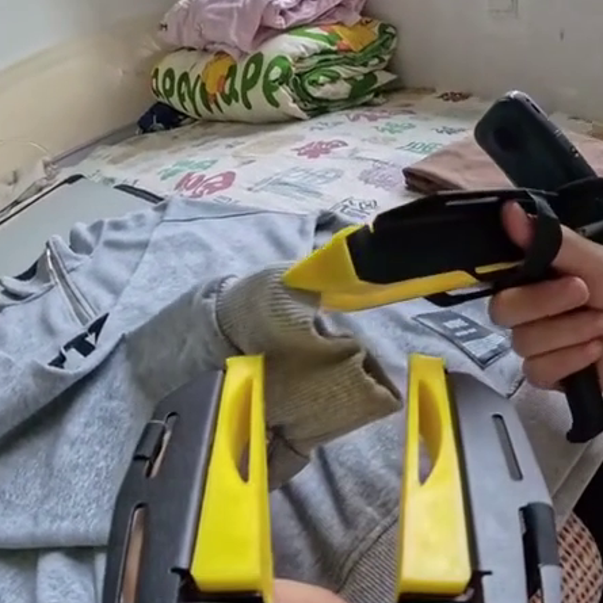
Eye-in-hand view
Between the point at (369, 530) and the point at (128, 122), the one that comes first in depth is the point at (369, 530).
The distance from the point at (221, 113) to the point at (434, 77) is 1.1 m.
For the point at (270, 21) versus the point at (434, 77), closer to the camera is the point at (270, 21).
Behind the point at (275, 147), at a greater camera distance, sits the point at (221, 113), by 0.6 m.
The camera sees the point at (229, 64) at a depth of 1.7 m.
